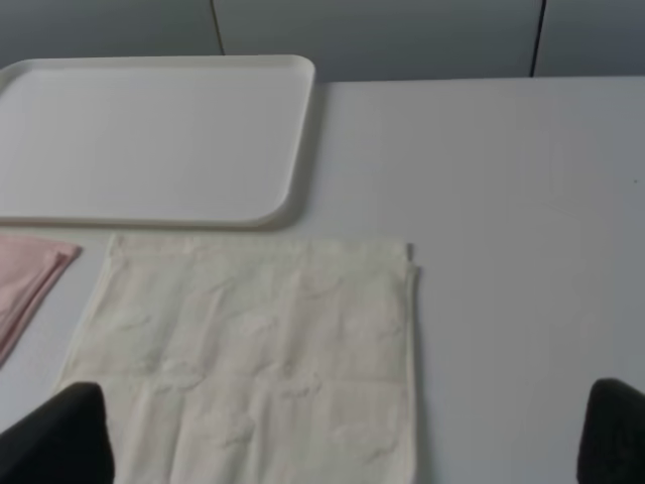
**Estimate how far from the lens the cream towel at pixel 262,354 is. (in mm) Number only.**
433

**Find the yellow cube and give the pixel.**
No yellow cube in this image

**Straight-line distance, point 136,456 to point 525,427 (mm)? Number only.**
244

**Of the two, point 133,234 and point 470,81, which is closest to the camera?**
point 133,234

